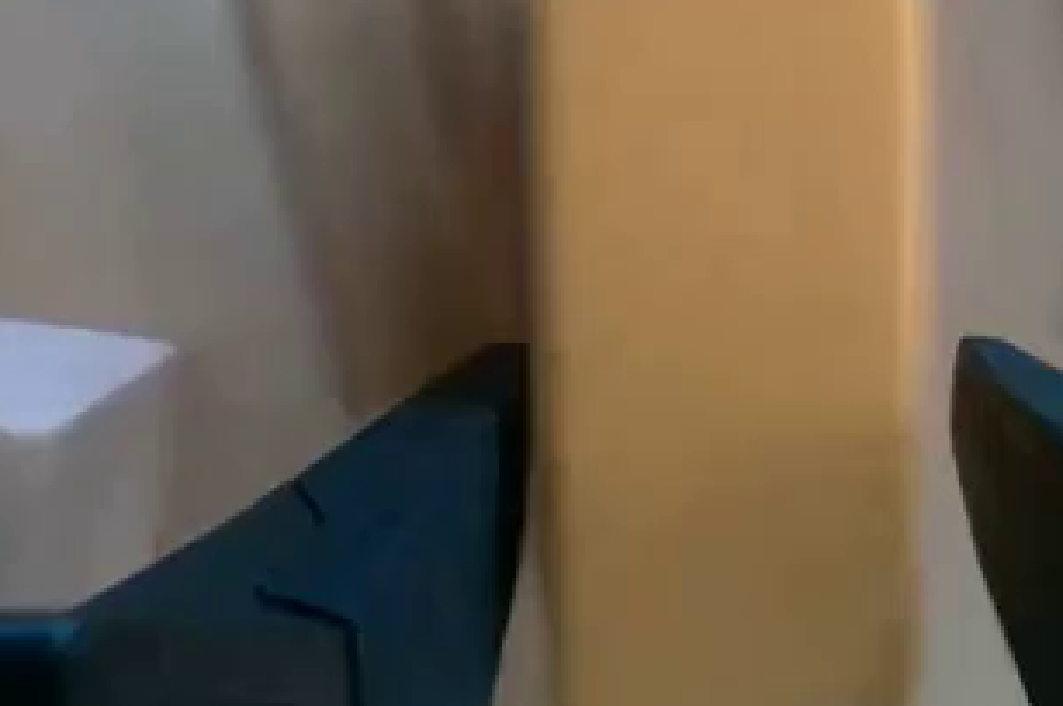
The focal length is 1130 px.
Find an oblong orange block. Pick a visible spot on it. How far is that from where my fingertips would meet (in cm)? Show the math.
Where the fingertips would meet: at (758, 385), depth ≈ 10.9 cm
Oblong orange block: at (732, 74), depth ≈ 8.5 cm
Ahead = object depth - fingertip depth = 8.5 - 10.9 = -2.4 cm
Right of the fingertips ≈ -0.4 cm
Down from the fingertips ≈ -2.7 cm
Straight-line distance = √(ahead² + right² + down²) = √((-2.4)² + (-0.4)² + (-2.7)²) = 3.6 cm
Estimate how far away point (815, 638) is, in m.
0.09
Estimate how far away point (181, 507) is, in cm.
11.3
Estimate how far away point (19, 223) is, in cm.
11.0
